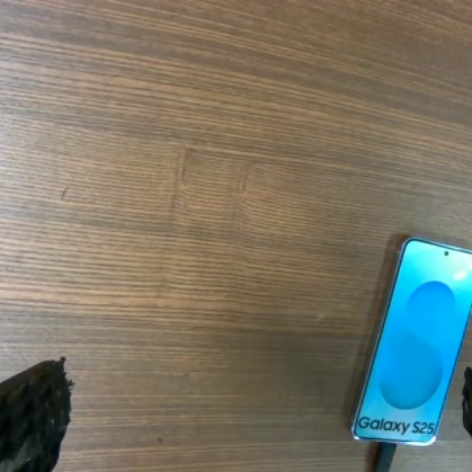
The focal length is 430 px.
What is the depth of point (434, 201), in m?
0.297
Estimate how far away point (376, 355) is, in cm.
29.3
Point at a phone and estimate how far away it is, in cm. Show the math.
Pixel: (438, 274)
Endpoints: (392, 441), (445, 245)
Apparent size = √((445 - 392)² + (441 - 245)²) = 203 px
True size ≈ 14.5 cm
Distance from the camera = focal length · true size / apparent size = 430 · 14.5 / 203 = 30.7 cm
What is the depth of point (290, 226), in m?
0.269
